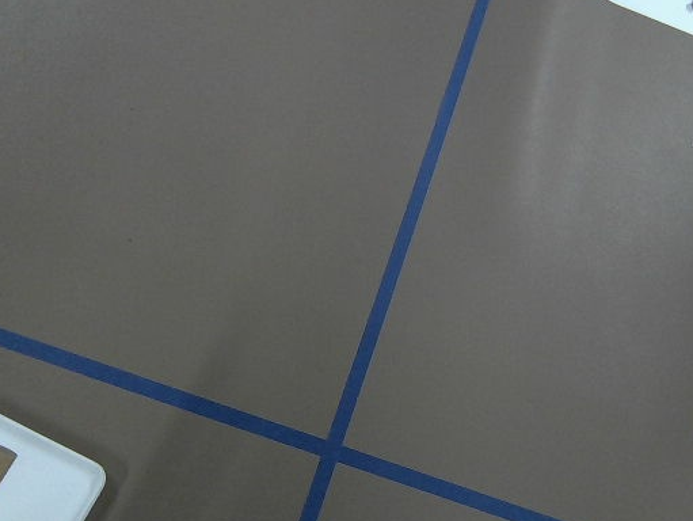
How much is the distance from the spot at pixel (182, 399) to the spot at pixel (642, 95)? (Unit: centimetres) approximately 40.1 cm
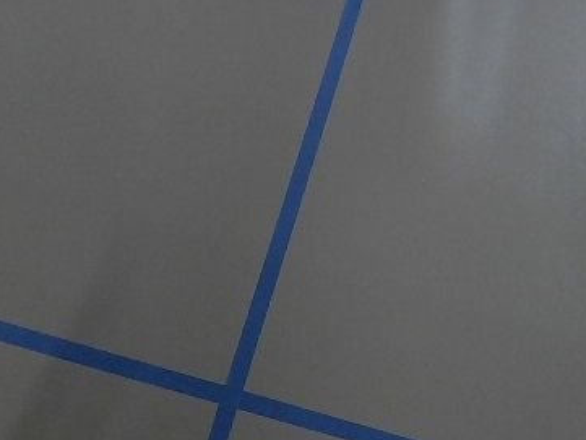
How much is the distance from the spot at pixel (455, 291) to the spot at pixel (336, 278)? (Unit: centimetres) approximately 7.1 cm
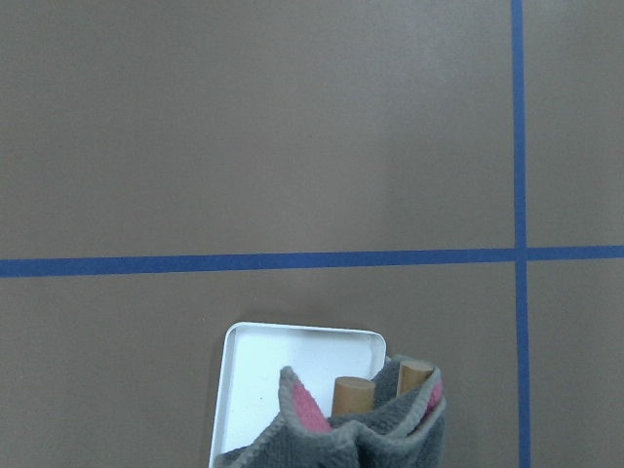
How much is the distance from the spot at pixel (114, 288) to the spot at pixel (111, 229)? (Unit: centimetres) approximately 3.4 cm
